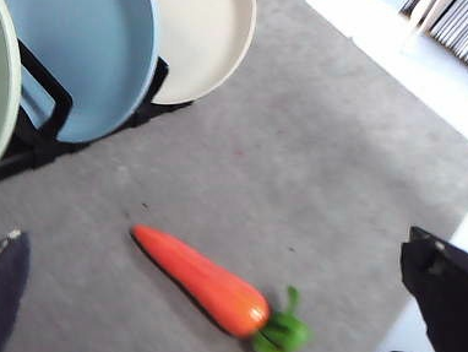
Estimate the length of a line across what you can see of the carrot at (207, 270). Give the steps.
Actual span ≈ 17.6 cm
Opposite edges: (146, 225), (305, 343)
Span in the image = √((305 - 146)² + (343 - 225)²) = 198 px
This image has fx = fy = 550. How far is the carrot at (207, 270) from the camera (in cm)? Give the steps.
Distance from the camera = focal length × actual span / span in the image = 550 × 17.6 / 198 = 48.9 cm
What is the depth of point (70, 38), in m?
0.547
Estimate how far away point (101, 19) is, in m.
0.530
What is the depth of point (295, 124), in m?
0.776
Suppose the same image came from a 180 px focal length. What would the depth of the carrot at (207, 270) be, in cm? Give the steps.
Distance from the camera = focal length × actual span / span in the image = 180 × 17.6 / 198 = 16.0 cm
